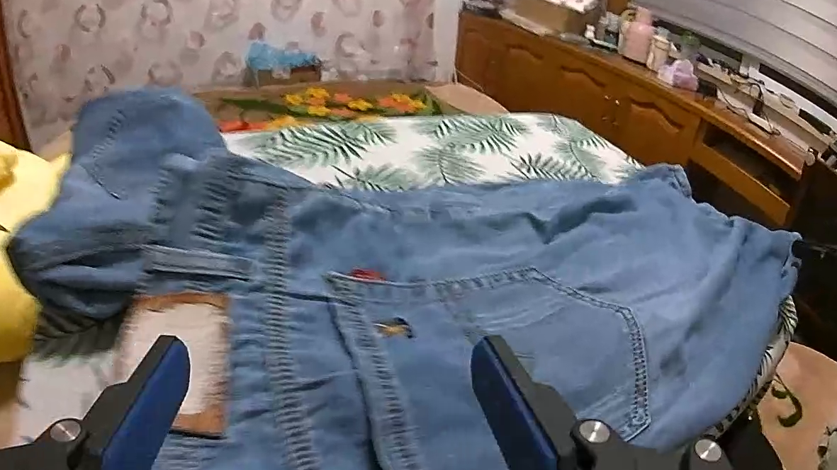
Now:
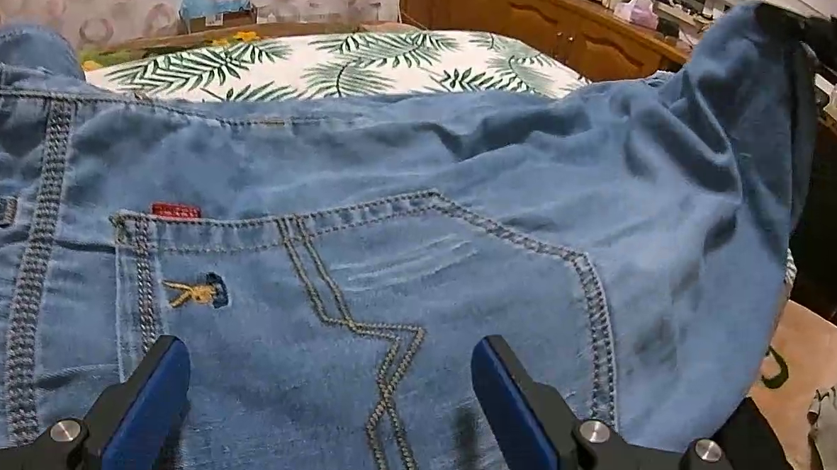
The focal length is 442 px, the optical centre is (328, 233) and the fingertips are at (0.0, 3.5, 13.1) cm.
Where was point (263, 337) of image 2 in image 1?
[439, 357]
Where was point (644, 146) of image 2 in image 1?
[673, 228]
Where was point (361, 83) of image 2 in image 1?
[459, 169]
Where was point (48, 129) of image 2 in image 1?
[267, 207]
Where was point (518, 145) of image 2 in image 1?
[584, 225]
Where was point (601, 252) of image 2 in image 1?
[640, 306]
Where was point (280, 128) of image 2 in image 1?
[423, 214]
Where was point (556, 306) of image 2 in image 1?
[612, 340]
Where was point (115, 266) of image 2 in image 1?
[335, 311]
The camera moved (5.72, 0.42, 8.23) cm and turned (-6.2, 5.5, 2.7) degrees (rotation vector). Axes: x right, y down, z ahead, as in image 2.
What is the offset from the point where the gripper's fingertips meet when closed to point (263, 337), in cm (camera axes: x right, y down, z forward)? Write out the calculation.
In image 1: (439, 357)
Lens distortion: too large to triangulate
Depth by eye ≈ 13.2 cm
Right of the camera = (x - centre x) × depth / focal length = (263 - 328) × 13.2 / 442 = -1.9 cm
Down from the camera = (y - centre y) × depth / focal length = (337 - 233) × 13.2 / 442 = 3.1 cm
Offset = (right, down, depth) - fingertips = (-1.9, 3.1, 13.2) - (0.0, 3.5, 13.1) = (-1.9, -0.4, 0.1) cm
Is that point where the fingertips would close? yes
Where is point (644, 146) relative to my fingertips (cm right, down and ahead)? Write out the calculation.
In image 1: (673, 228)
Lens distortion: too large to triangulate
Depth by eye ≈ 21.8 cm
Right of the camera ≈ 19.7 cm
Down from the camera ≈ -5.4 cm
Offset = (right, down, depth) - fingertips = (19.7, -5.4, 21.8) - (0.0, 3.5, 13.1) = (19.7, -8.9, 8.7) cm
Is that point where the fingertips would close? no
